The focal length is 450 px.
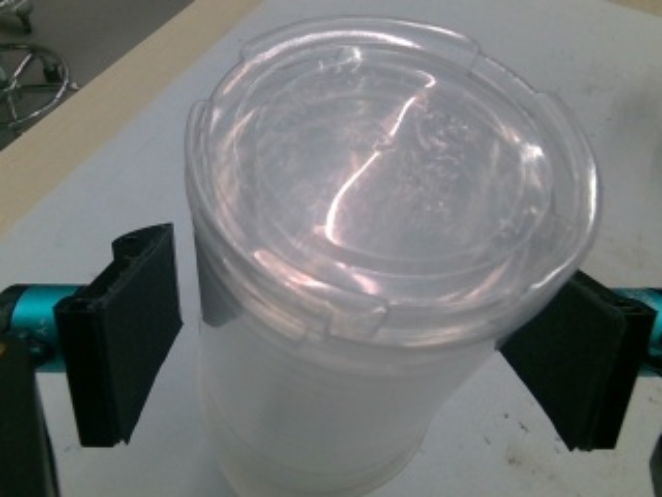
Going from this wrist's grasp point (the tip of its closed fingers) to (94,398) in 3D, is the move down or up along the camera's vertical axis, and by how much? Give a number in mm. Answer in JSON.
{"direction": "down", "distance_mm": 18}

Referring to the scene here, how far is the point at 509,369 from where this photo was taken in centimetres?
24.1

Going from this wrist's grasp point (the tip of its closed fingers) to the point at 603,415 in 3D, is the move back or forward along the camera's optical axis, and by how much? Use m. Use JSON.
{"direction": "back", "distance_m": 0.034}

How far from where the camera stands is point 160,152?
0.29 m

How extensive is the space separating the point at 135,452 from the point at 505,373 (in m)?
0.18

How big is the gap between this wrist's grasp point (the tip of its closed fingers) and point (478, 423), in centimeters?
15.2

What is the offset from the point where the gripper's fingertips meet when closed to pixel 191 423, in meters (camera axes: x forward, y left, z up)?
(0.089, 0.064, -0.074)

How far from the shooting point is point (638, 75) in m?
0.41

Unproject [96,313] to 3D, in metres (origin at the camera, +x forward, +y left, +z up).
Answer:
(0.068, 0.037, -0.010)

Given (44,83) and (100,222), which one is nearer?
(100,222)

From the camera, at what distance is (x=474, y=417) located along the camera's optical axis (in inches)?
8.85

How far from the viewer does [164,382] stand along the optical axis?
0.692 feet

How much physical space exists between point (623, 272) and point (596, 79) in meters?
0.20

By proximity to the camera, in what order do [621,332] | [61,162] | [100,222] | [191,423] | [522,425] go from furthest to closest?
[61,162] > [100,222] > [522,425] > [191,423] > [621,332]

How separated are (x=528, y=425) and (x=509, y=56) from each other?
31.3cm

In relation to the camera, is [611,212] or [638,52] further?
[638,52]

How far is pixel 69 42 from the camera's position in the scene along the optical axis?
1306mm

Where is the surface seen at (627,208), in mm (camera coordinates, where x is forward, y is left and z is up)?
(319, -198, 27)

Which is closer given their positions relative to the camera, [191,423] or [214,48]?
[191,423]

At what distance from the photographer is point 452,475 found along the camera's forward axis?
0.684ft

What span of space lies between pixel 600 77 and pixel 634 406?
0.29 meters

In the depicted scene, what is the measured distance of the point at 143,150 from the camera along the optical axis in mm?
289

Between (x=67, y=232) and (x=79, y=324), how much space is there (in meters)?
0.21

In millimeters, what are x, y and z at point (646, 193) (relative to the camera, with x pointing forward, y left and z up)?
(330, -217, 38)

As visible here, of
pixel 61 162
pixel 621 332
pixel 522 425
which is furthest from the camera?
pixel 61 162

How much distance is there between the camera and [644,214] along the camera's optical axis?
31.8 centimetres

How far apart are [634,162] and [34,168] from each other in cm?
43.2
